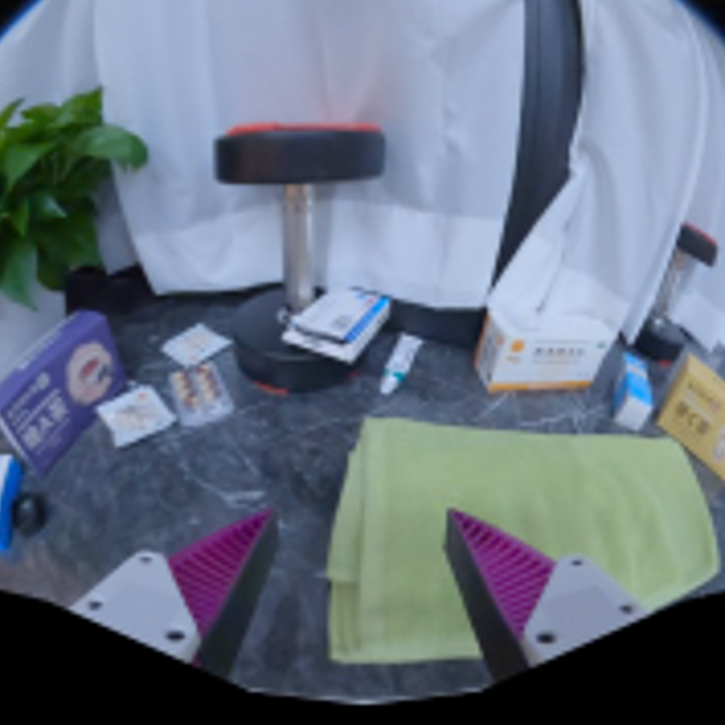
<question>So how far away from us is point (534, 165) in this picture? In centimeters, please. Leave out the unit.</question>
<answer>31.6</answer>
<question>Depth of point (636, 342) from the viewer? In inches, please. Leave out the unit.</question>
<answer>20.0</answer>
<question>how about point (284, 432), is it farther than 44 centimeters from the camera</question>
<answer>No.</answer>
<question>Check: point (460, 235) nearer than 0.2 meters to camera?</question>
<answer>No.</answer>
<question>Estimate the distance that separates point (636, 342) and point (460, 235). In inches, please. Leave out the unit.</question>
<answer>17.1</answer>
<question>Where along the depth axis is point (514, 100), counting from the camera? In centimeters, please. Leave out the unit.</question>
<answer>25.9</answer>
